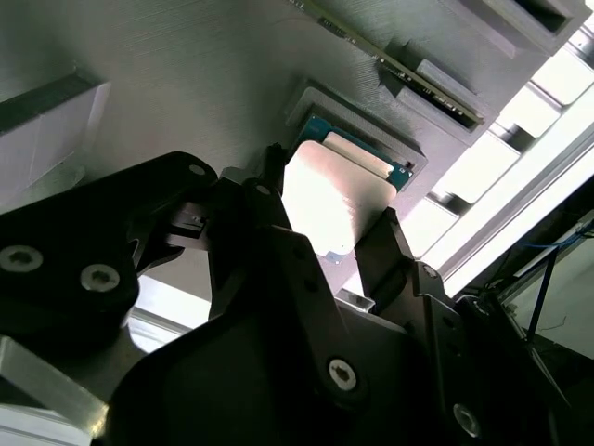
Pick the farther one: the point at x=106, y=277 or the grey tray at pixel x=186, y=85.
the grey tray at pixel x=186, y=85
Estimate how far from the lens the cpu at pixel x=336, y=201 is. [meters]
about 0.144 m
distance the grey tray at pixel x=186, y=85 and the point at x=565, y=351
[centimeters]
about 167.6 cm
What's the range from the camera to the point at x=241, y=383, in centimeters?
about 6.2 cm
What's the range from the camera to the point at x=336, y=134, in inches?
about 5.3 in
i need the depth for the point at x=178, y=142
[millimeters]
about 157 mm
